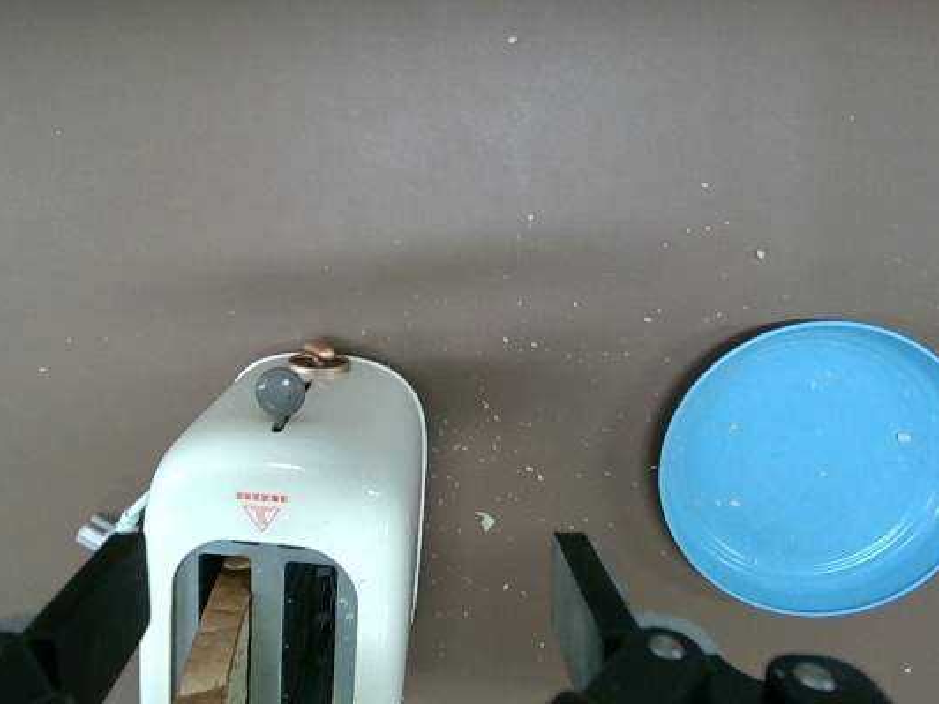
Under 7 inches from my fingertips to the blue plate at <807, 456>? no
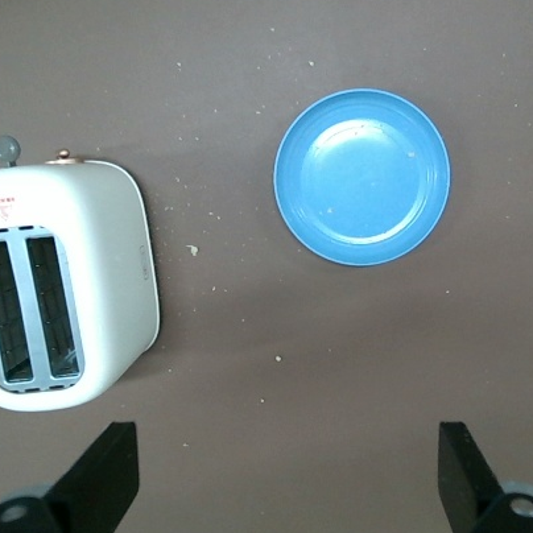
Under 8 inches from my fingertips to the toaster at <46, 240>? no
